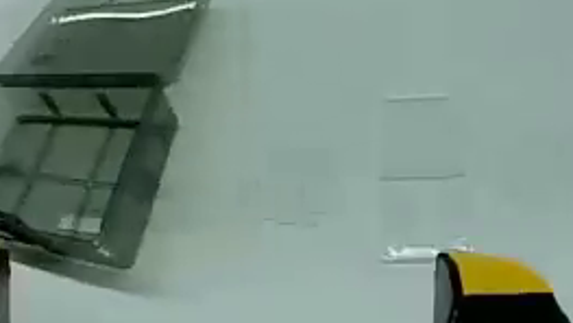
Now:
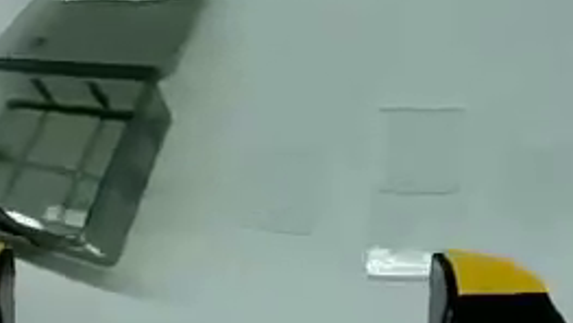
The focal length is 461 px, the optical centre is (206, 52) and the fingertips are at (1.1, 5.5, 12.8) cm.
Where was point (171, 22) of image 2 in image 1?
[171, 33]
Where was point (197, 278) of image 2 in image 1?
[210, 275]
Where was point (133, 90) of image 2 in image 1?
[140, 98]
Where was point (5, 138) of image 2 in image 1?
[16, 152]
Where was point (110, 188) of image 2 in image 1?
[122, 194]
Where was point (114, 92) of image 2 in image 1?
[121, 102]
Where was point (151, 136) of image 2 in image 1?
[160, 141]
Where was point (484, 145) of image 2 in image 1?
[483, 131]
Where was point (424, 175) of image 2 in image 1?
[427, 164]
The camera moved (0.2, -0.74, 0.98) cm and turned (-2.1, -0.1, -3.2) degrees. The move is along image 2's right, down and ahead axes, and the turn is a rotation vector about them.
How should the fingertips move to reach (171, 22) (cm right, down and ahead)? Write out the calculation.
In image 1: (171, 33)
Lens distortion: small
Corrected for the turn = (171, 33) rotated by (2.1, 0.1, 3.2) degrees = (173, 14)
Shift in y = 14 - 22 = -8 px, too small to triangulate
Depth by eye ≈ 34.6 cm
Right of the camera = (x - centre x) * depth / focal length = (171 - 206) * 34.6 / 461 = -2.6 cm
Down from the camera = (y - centre y) * depth / focal length = (22 - 52) * 34.6 / 461 = -2.3 cm
Offset = (right, down, depth) - fingertips = (-2.6, -2.3, 34.6) - (1.1, 5.5, 12.8) = (-3.7, -7.8, 21.8) cm
If I closed now, would that point be between the fingertips? no
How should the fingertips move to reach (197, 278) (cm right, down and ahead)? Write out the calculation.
In image 1: (210, 275)
Lens distortion: large, but it mostly cancels out here
Corrected for the turn = (210, 275) rotated by (2.1, 0.1, 3.2) degrees = (199, 254)
Shift in y = 254 - 278 = -24 px
Pixels from centre = 254 - 52 = 202 px
Depth = (focal length * move down - pixels from centre * move ahead) / shift = (461 * (-0.74) - 202 * 0.98) / (-24) = (-341.14 - 197.96) / (-24) = -539.1 / (-24) = 22.5 cm
Right of the camera ≈ -0.5 cm
Down from the camera ≈ 12.0 cm
Offset = (right, down, depth) - fingertips = (-0.5, 12.0, 22.5) - (1.1, 5.5, 12.8) = (-1.6, 6.5, 9.7) cm
If I closed now, would that point be between the fingertips? no
